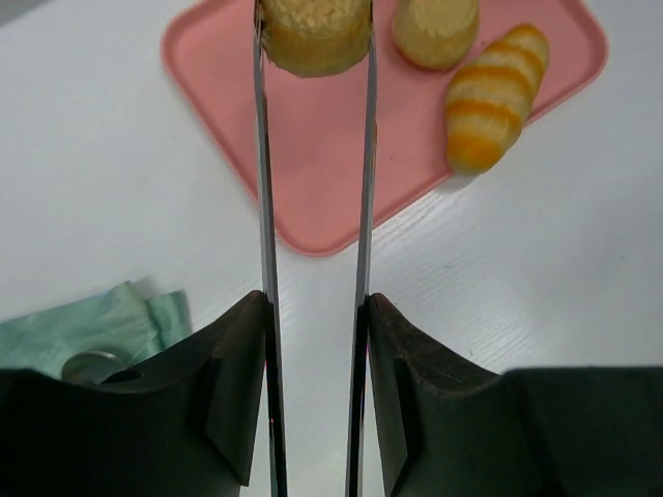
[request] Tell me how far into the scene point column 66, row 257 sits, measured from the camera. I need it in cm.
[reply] about 30.1 cm
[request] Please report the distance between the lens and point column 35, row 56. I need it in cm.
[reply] about 31.4 cm
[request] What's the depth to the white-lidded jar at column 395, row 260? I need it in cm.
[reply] I can't tell, because I don't see any white-lidded jar.
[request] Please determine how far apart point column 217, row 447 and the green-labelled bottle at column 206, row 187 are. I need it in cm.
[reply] This photo doesn't show any green-labelled bottle.
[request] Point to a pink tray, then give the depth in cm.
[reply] column 312, row 155, 31.2 cm
